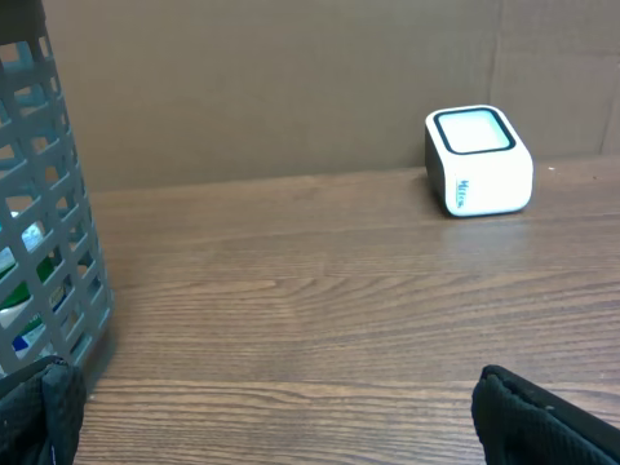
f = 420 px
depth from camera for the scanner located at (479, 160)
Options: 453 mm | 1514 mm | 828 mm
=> 453 mm
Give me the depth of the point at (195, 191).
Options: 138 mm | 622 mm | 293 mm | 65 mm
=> 622 mm
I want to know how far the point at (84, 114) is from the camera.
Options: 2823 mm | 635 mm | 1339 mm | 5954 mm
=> 635 mm
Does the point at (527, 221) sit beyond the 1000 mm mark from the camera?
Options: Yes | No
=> No
